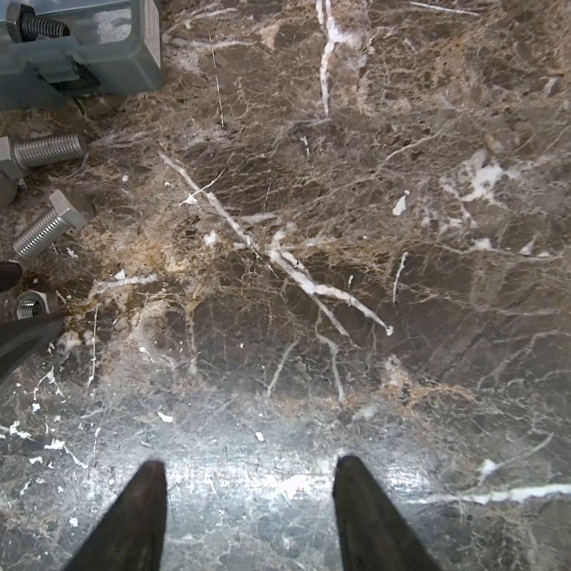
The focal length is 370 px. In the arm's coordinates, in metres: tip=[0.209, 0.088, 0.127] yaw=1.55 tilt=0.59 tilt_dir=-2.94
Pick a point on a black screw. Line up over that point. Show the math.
Black screw: at (29, 25)
Going straight down, the gripper lands at: (282, 387)
Offset right in the picture ~ -0.159 m
Offset up in the picture ~ 0.209 m
Picture right, in the arm's axes = (cos(yaw), sin(yaw)) = (cos(1.55), sin(1.55)) = (0.021, 1.000)
Picture up, in the arm's axes = (-sin(yaw), cos(yaw)) = (-1.000, 0.021)
Move = offset right * picture right + offset up * picture up = -0.159 * (0.021, 1.000) + 0.209 * (-1.000, 0.021) = (-0.212, -0.155) m
Target = tip + move = (0.209, 0.088) + (-0.212, -0.155) = (-0.003, -0.067) m
Distance to move = sqrt((-0.212)**2 + (-0.155)**2) = 0.263 m
Lined up before moving (within 0.02 m)? 0.263 >= 0.02, so no
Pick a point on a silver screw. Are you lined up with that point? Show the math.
Silver screw: at (72, 212)
Going straight down, the gripper lands at: (282, 387)
Offset right in the picture ~ -0.122 m
Offset up in the picture ~ 0.094 m
Picture right, in the arm's axes = (cos(yaw), sin(yaw)) = (cos(1.55), sin(1.55)) = (0.021, 1.000)
Picture up, in the arm's axes = (-sin(yaw), cos(yaw)) = (-1.000, 0.021)
Move = offset right * picture right + offset up * picture up = -0.122 * (0.021, 1.000) + 0.094 * (-1.000, 0.021) = (-0.097, -0.120) m
Target = tip + move = (0.209, 0.088) + (-0.097, -0.120) = (0.112, -0.032) m
Distance to move = sqrt((-0.097)**2 + (-0.120)**2) = 0.154 m
Lined up (within 0.02 m)? 0.154 >= 0.02, so no
